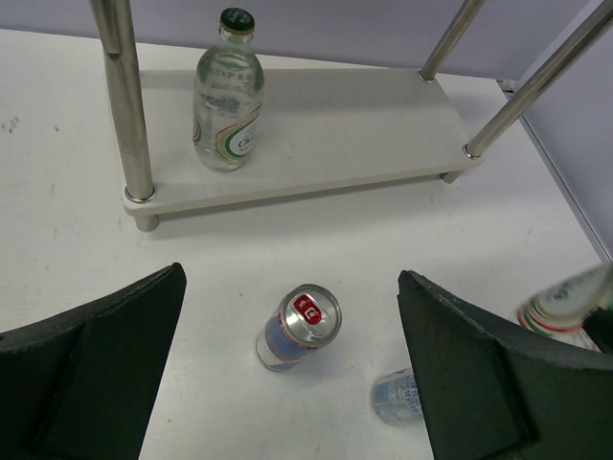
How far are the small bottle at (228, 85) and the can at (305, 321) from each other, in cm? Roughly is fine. Around 21 cm, point to point.
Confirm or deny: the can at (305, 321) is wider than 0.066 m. Nope.
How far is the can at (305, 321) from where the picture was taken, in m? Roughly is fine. I'd say 0.30 m.
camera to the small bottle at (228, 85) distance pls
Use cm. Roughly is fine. Maybe 33 cm.
